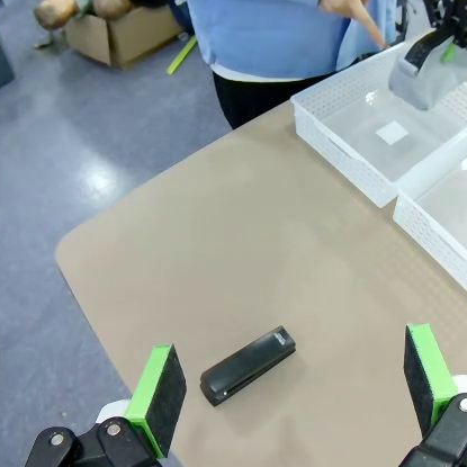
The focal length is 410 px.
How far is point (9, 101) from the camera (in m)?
2.13
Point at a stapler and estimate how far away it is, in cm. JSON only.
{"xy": [248, 367], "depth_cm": 43.2}
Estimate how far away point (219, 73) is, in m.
0.80
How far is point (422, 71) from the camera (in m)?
0.49
